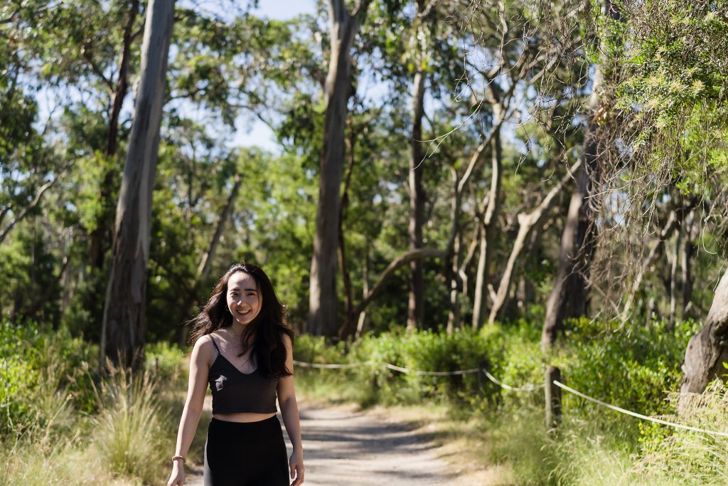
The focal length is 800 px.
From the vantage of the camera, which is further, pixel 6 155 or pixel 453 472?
pixel 6 155

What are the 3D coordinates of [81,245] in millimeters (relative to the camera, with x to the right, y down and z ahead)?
(-9857, 74, 27766)

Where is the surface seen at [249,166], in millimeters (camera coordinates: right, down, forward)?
(-5751, -3846, 39875)

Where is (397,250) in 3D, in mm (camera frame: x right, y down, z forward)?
(1600, 371, 37719)

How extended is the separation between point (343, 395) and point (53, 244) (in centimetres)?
3605

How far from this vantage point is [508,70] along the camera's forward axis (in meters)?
6.25

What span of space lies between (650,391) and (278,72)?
21.1 metres

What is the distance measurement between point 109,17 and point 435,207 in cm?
2211

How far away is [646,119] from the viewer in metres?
6.35

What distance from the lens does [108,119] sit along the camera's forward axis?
29.2m

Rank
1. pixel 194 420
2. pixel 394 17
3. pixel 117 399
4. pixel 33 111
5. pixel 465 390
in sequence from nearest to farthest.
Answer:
pixel 194 420
pixel 117 399
pixel 465 390
pixel 394 17
pixel 33 111

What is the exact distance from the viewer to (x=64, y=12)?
1975cm

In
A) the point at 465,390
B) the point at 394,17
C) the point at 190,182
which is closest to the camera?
the point at 465,390

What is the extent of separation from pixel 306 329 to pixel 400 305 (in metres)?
13.6

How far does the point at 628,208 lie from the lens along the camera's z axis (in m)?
6.57

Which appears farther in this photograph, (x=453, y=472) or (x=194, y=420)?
(x=453, y=472)

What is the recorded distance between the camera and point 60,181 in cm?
2962

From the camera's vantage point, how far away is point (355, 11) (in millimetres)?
21062

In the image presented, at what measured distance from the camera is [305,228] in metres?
39.4

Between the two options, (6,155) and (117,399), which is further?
(6,155)

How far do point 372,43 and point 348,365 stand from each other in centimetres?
980

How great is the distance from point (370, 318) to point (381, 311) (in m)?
3.78

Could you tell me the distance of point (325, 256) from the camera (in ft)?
71.3
